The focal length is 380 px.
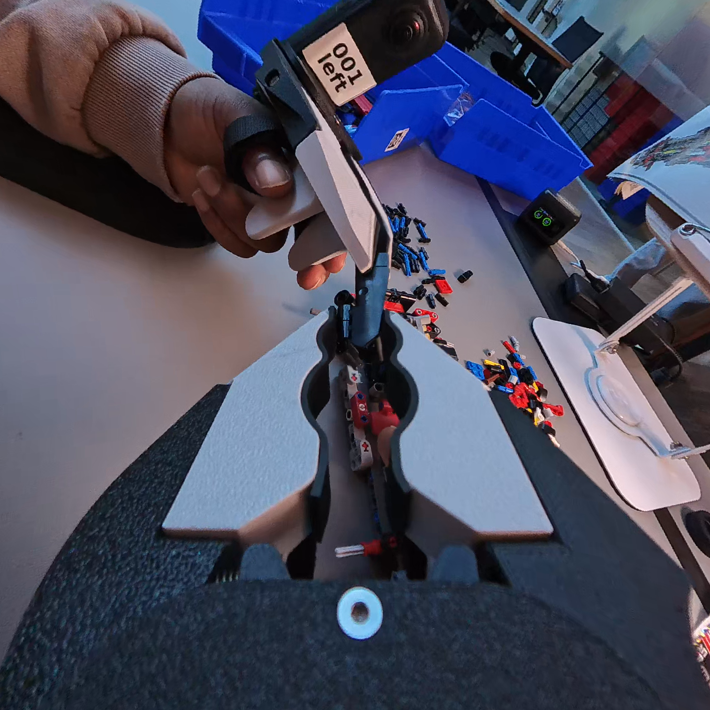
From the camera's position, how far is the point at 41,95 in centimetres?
22.3

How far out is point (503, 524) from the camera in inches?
2.53

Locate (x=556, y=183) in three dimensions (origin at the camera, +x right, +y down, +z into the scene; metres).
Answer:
(0.369, -0.316, 0.677)

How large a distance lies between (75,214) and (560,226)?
632 mm

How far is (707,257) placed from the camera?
315 mm

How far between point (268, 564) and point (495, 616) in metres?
0.033

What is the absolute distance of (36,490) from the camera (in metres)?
0.167

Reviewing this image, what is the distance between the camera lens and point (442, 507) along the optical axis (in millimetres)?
67

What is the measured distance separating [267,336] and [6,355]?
0.135 m

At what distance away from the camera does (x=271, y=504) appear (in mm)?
68

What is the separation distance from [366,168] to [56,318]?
0.386 meters

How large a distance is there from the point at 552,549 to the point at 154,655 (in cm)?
5.8

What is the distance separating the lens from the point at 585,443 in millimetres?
371

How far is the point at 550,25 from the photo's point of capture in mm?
4787

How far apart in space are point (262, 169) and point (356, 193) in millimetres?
48

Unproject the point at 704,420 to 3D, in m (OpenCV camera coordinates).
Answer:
(2.118, 0.393, 2.252)

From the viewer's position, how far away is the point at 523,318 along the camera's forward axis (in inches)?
17.66

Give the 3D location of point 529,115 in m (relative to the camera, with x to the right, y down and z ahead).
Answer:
(0.361, -0.496, 0.763)
